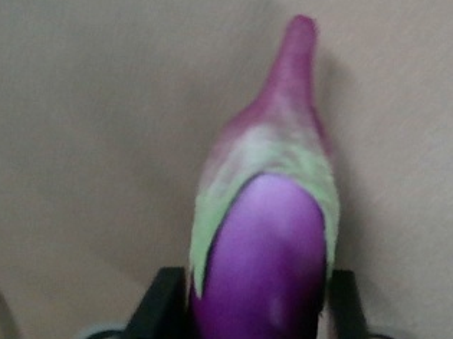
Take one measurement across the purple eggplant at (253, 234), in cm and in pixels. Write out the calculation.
Real size ≈ 3.5 cm
Endpoints: (193, 227), (334, 244)
Apparent size = √((334 − 193)² + (244 − 227)²) = 142 px
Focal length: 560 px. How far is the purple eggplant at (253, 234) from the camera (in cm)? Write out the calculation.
Distance from the camera = focal length × real size / apparent size = 560 × 3.5 / 142 = 13.8 cm
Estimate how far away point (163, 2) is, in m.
0.165
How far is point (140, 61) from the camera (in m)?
0.166
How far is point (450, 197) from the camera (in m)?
0.160
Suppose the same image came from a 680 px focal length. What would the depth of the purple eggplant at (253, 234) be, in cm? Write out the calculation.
Distance from the camera = focal length × real size / apparent size = 680 × 3.5 / 142 = 16.8 cm
